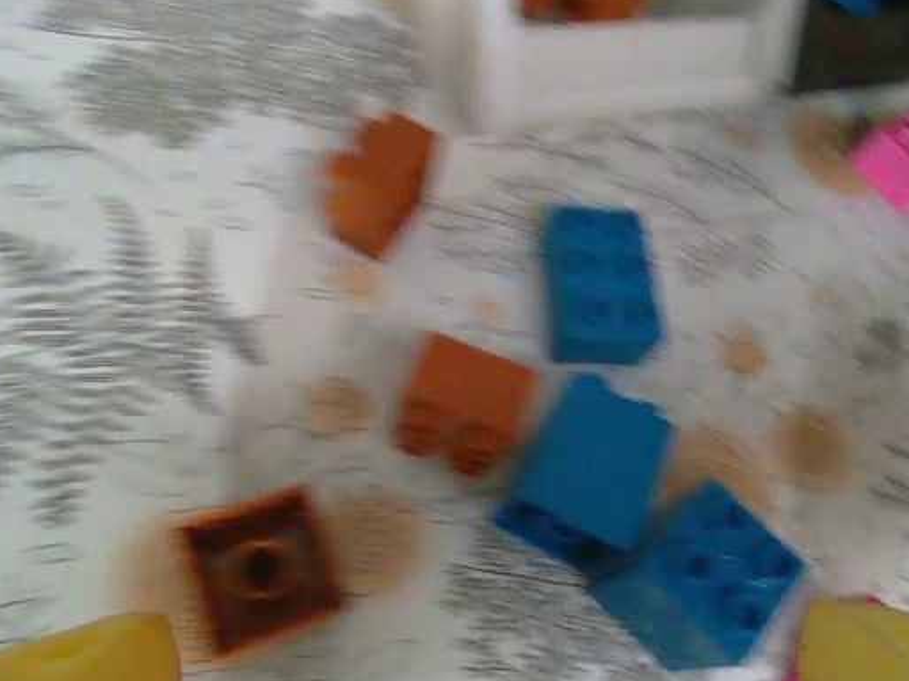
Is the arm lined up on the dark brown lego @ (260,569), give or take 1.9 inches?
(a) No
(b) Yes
a

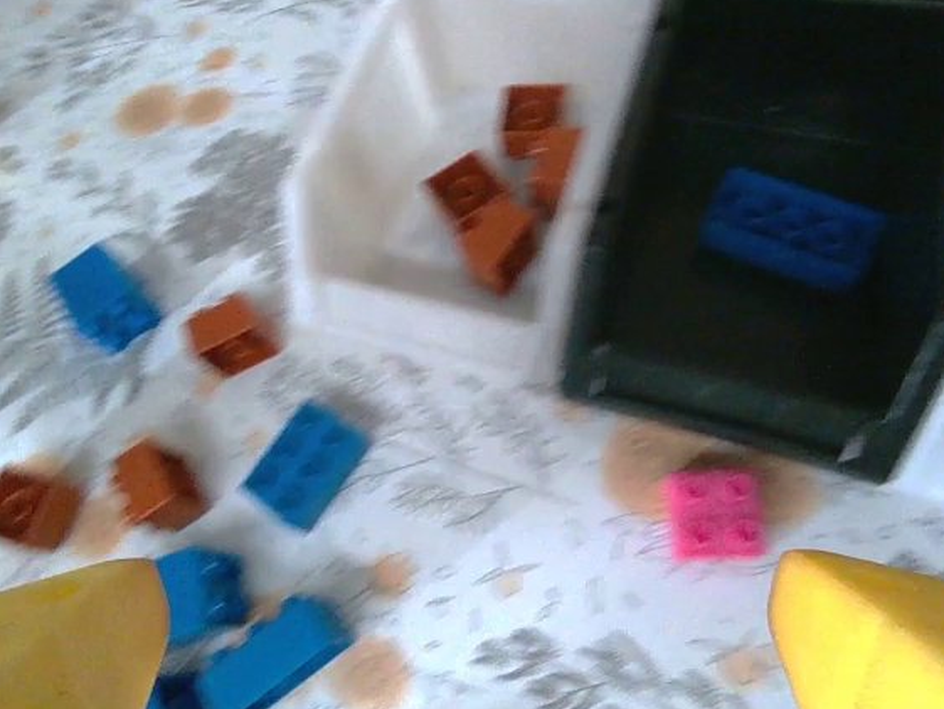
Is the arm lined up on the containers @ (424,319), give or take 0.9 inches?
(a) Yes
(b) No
b

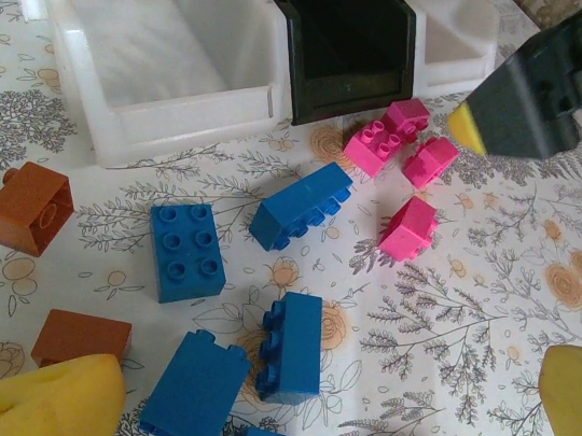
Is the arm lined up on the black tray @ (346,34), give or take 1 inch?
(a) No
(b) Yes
a

